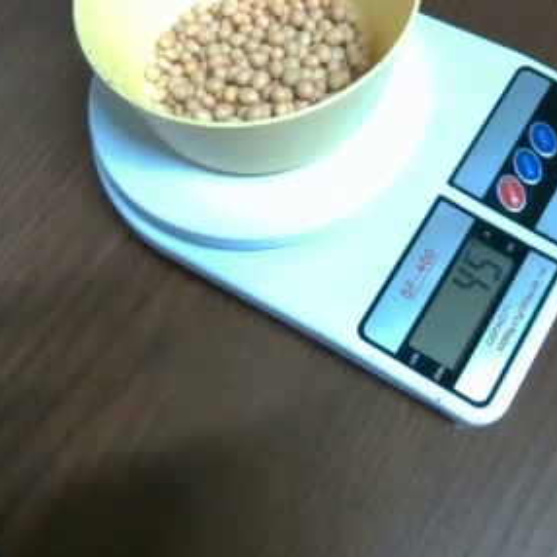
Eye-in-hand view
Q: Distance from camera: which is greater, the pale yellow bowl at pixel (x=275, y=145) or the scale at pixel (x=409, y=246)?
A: the scale
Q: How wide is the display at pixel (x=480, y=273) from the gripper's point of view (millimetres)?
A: 20mm
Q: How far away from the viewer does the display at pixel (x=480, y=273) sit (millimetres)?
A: 243mm
